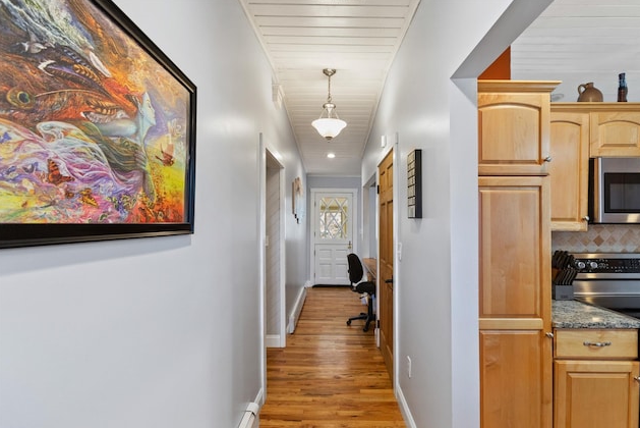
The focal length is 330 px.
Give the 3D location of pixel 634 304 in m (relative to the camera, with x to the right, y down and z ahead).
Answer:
(2.07, 0.59, 2.16)

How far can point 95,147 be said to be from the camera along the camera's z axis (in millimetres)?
702

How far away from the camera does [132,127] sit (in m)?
0.83

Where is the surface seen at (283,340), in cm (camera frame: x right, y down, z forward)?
(-38, 133, 346)

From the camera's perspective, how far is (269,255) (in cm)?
349

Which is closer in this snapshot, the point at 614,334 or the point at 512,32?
the point at 512,32

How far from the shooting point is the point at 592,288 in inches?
87.6

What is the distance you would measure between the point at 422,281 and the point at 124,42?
1667mm

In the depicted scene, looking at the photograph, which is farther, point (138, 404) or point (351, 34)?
point (351, 34)

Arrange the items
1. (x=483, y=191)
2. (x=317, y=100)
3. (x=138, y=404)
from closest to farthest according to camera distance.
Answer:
(x=138, y=404) < (x=483, y=191) < (x=317, y=100)

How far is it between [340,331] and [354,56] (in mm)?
3031

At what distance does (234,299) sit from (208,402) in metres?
0.49

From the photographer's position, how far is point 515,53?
2.28 meters

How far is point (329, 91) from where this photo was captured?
9.95ft

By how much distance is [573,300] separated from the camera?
6.82 ft

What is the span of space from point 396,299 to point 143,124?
2.09 metres

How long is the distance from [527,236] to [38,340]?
182 centimetres

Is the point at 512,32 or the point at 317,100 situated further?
the point at 317,100

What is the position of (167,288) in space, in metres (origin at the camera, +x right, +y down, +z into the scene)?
(-0.48, 0.24, 1.04)

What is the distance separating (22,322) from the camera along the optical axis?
1.85 feet

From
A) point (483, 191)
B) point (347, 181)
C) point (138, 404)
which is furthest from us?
point (347, 181)

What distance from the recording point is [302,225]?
594cm

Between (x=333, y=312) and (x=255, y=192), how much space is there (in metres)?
3.21
